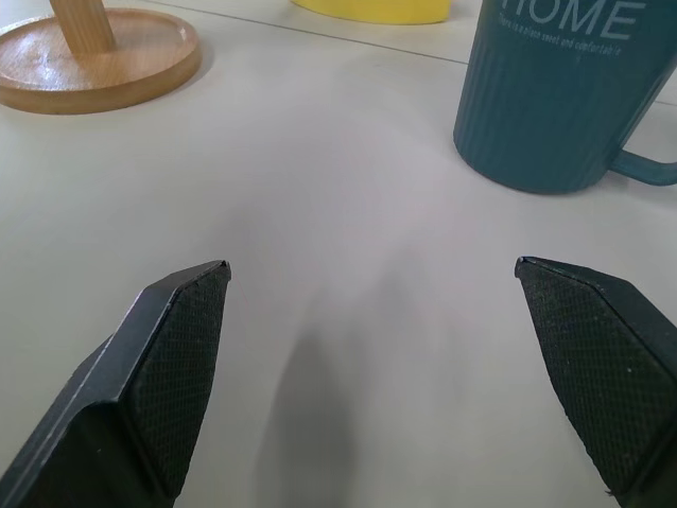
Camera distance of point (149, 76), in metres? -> About 0.23 metres.
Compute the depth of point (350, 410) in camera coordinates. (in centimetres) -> Its depth is about 12 centimetres.
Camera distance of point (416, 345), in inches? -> 5 inches or so.
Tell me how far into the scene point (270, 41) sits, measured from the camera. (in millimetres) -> It's roughly 316 millimetres from the lens.
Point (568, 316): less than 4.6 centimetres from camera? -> no
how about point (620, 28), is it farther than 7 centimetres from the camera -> yes
